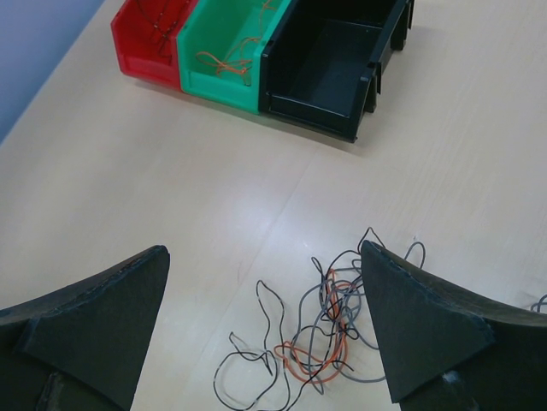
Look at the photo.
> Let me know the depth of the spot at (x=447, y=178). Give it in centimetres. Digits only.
34.4
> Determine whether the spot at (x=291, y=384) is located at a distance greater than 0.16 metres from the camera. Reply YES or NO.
YES
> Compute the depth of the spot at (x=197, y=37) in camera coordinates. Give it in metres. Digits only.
0.422
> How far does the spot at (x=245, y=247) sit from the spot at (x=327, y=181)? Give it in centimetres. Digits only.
11.8
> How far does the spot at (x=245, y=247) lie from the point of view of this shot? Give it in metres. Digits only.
0.380
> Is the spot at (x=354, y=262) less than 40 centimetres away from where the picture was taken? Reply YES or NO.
YES
